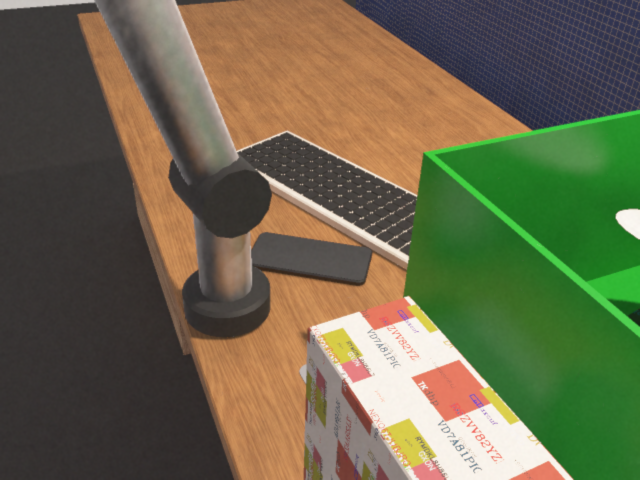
**I wonder if the phone at (311, 258) is further away from the camera than the point at (319, 473).**
Yep.

**Report the depth value at the point at (384, 462).**
9.5 inches.

**Could you estimate how far the point at (138, 158) is from the camera?**
38.9 inches.

**Quick one: depth of the point at (174, 210)?**
34.4 inches.

